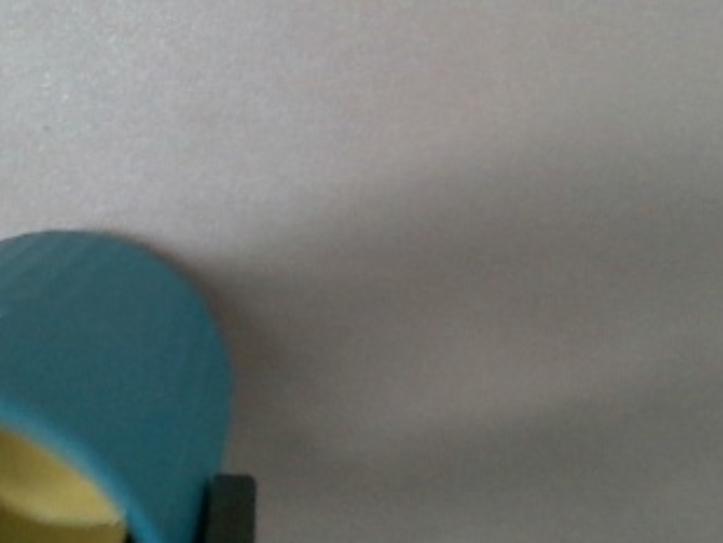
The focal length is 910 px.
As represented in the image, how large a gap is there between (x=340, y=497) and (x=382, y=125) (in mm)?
91

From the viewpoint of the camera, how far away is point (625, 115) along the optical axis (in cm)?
21.7

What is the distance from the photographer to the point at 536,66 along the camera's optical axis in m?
0.215

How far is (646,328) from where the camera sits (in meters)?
0.225

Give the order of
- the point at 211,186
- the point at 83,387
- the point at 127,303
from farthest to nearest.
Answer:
the point at 211,186 > the point at 127,303 > the point at 83,387

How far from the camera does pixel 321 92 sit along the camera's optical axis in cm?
21.3

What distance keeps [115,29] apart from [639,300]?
0.140 metres

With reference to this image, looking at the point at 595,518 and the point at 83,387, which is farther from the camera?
the point at 595,518

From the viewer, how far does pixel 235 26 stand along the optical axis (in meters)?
0.209

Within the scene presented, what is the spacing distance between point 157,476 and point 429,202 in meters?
0.106

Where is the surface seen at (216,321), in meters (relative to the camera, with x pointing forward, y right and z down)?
(0.219, -0.035, 0.012)

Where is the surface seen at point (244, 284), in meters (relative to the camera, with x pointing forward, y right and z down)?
(0.218, -0.028, 0.003)

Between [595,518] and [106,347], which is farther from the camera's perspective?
[595,518]

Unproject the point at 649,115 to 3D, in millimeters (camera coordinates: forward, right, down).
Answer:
(217, 67, -37)

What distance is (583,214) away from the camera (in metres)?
0.220

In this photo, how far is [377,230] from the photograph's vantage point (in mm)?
218

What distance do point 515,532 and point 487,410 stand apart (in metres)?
0.031

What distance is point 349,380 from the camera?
0.223 meters

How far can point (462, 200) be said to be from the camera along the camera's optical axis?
0.218m

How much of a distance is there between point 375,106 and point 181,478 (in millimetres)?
106

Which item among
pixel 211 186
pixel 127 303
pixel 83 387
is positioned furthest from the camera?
pixel 211 186

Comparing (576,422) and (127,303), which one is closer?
(127,303)

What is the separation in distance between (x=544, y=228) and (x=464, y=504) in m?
0.070
